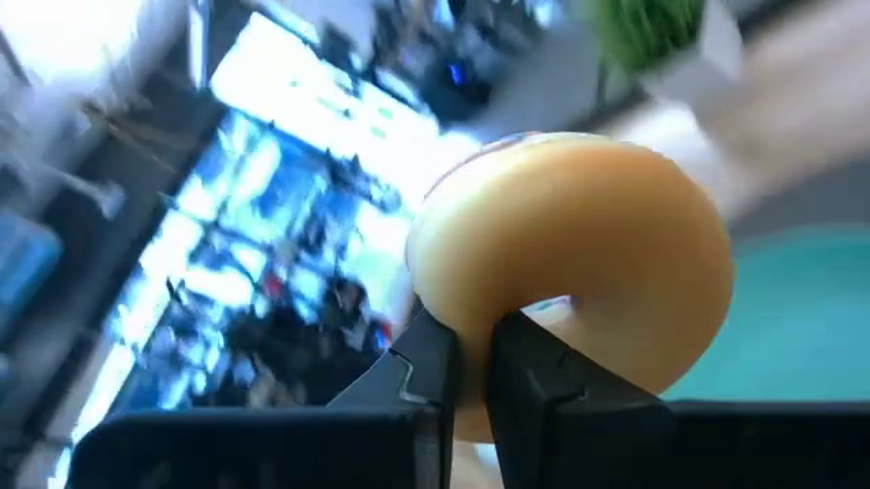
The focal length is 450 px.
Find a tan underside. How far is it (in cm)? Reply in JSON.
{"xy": [571, 258], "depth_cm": 9.0}
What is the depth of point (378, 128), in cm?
388.8
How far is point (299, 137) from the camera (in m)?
3.762
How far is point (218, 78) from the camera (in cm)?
359.1
